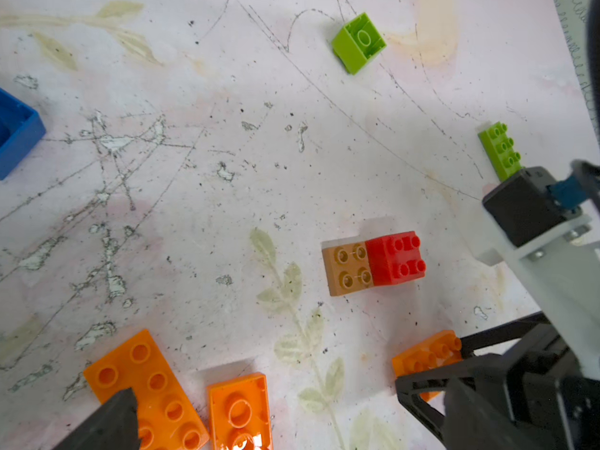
Sorting the orange brick at x=132, y=367 and the green square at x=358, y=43 by pixel row counted from the top, smallest first, which ends up first in the list: the green square or the orange brick at x=132, y=367?
the green square

Rotating the image by a full turn, which half holds the orange brick at x=132, y=367, left or right?
left

After exchanging the positions of the green square and the orange brick at x=132, y=367, would the camera see the orange brick at x=132, y=367 as the nearer of the two?
no

Wedging a spacer between the orange brick at x=132, y=367 and the green square, should it be placed just left or right of the green square in the image?
left

Using a heat-style depth colormap where near is light and far is dark, would the green square or the orange brick at x=132, y=367 be the darker patch? Answer the orange brick at x=132, y=367 or the green square.
the green square

